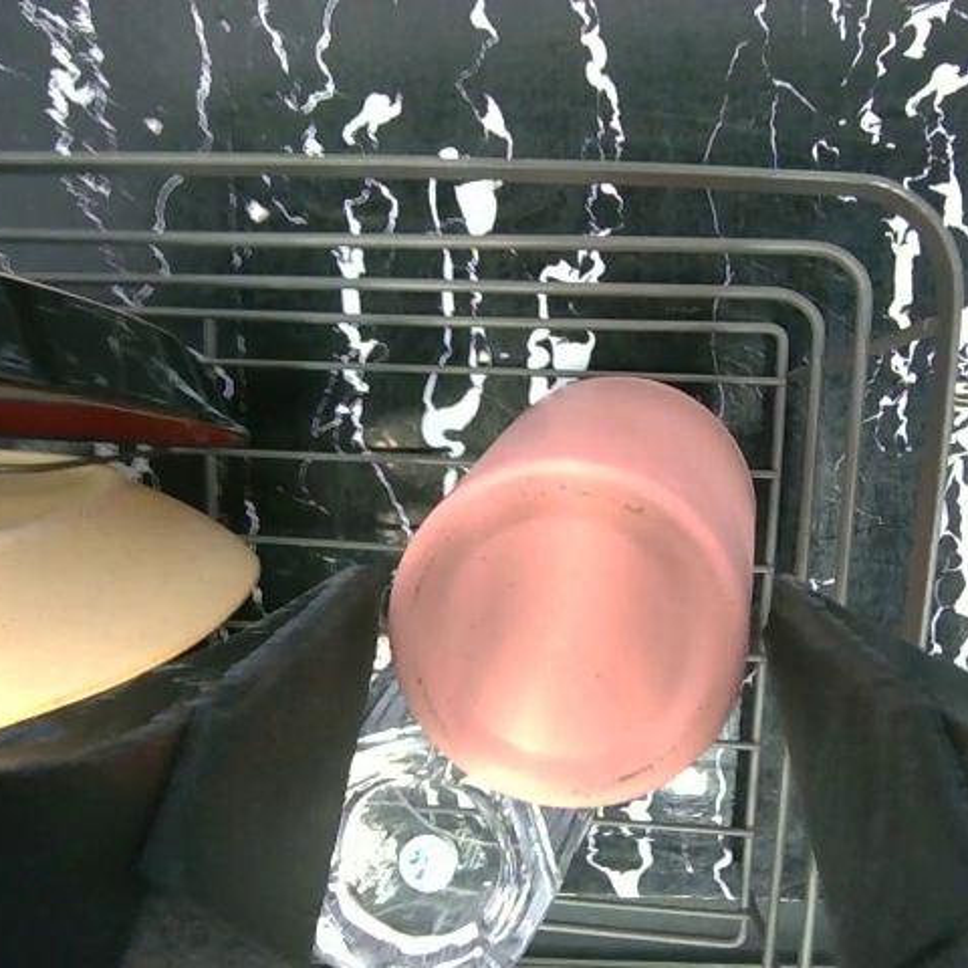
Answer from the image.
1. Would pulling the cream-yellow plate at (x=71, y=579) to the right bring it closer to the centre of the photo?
Yes
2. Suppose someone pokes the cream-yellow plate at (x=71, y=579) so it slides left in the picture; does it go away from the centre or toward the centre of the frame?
Away from the centre
